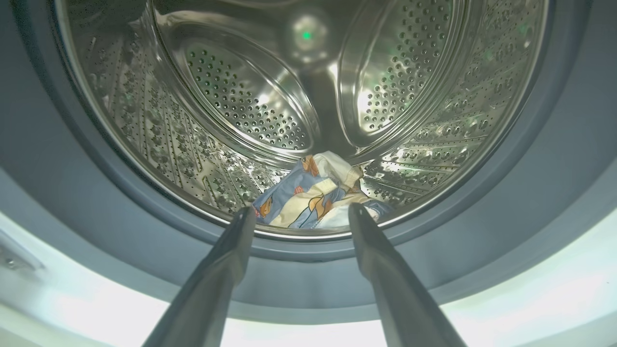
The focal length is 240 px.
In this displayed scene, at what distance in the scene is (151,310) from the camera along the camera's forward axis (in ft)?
0.548

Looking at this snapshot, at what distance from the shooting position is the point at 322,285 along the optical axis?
0.672 ft

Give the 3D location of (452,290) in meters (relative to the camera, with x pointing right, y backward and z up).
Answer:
(0.096, -0.155, -0.081)

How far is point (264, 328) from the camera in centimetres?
18.2

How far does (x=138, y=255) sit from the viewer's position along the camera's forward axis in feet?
0.568

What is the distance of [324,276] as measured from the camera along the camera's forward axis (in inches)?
8.25

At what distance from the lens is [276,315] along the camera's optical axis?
0.186 metres

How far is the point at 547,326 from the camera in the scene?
154 millimetres

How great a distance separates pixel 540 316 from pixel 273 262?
0.202 meters

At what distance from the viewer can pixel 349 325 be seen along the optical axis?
0.594 feet

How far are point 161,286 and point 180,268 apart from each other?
0.021m

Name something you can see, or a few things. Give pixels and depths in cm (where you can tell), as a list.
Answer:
- steel drum [240, 96]
- light-blue printed garment [313, 195]
- grey-blue gasket [144, 241]: 18.4 cm

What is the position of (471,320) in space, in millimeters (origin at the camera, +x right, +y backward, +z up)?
(116, -162, -107)
